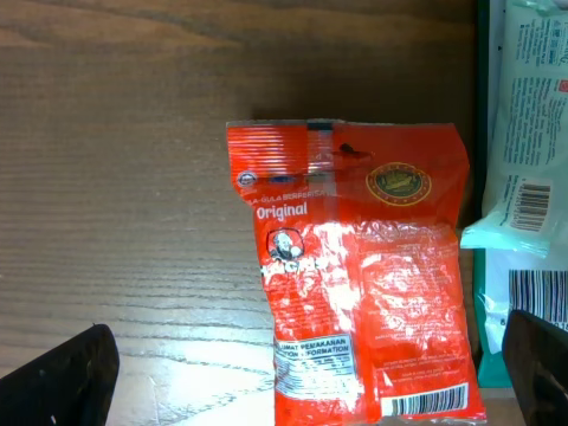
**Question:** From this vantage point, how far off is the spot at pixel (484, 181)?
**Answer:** Along the camera's viewing axis, the spot at pixel (484, 181) is 0.196m out.

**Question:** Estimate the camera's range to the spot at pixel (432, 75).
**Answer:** The spot at pixel (432, 75) is at a depth of 0.202m.

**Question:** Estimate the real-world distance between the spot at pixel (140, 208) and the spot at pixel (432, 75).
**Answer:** The spot at pixel (140, 208) and the spot at pixel (432, 75) are 0.173m apart.

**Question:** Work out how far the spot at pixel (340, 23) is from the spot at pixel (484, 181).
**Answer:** The 3D distance between the spot at pixel (340, 23) and the spot at pixel (484, 181) comes to 0.113m.

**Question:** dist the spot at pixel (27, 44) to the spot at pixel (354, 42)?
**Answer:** The straight-line distance between the spot at pixel (27, 44) and the spot at pixel (354, 42) is 0.174m.

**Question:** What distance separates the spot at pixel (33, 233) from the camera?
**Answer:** From the look of it, the spot at pixel (33, 233) is 0.214m from the camera.

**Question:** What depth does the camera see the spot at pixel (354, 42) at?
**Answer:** The photo places the spot at pixel (354, 42) at a depth of 0.202m.

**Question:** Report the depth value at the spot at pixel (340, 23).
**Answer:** The spot at pixel (340, 23) has a depth from the camera of 0.202m.

